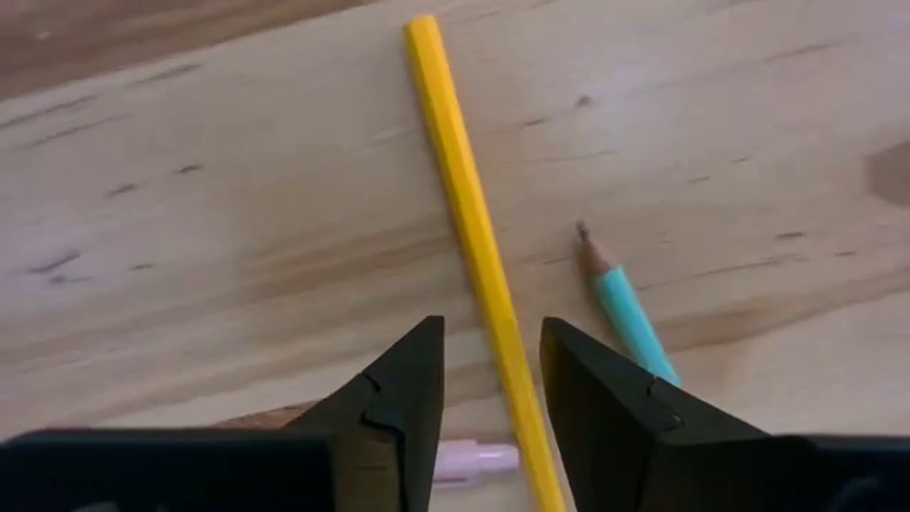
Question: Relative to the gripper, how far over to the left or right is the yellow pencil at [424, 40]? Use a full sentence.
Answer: Measured sideways from the fingers, the position of the yellow pencil at [424, 40] is 0.017 meters left.

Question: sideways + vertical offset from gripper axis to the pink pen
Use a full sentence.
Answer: In the wrist camera view, aligning the jaws with the pink pen takes a move of 0.007 meters left and 0.039 meters down.

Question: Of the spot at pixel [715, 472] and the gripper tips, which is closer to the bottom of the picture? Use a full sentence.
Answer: The spot at pixel [715, 472] is nearer the bottom of the picture than the gripper tips.

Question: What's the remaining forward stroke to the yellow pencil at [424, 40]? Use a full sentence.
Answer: The approach-axis offset between the TCP and the yellow pencil at [424, 40] is 0.010 meters.

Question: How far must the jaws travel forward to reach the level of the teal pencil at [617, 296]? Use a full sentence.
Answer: The axial distance from the jaws to the teal pencil at [617, 296] is 0.006 meters.

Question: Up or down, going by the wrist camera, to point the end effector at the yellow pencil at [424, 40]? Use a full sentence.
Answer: Judging by the wrist camera, the tool tip reaches alignment with the yellow pencil at [424, 40] by moving up.

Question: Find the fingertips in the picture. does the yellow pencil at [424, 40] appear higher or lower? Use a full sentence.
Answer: In the picture, the yellow pencil at [424, 40] appears higher than the fingertips.

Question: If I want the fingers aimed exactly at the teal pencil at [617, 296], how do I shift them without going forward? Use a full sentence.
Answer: To center the teal pencil at [617, 296] on the tool axis, the gripper moves 0.029 meters right and 0.008 meters up.

